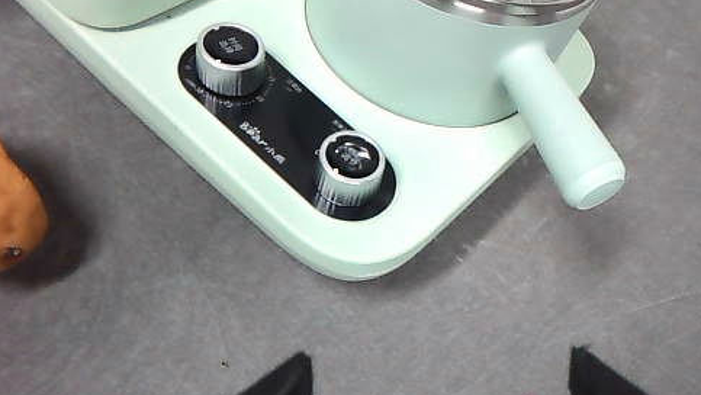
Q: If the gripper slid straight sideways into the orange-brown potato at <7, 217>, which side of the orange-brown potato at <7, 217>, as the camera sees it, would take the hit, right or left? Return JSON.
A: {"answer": "right"}
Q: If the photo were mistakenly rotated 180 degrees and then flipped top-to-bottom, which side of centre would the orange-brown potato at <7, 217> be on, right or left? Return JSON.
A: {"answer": "right"}
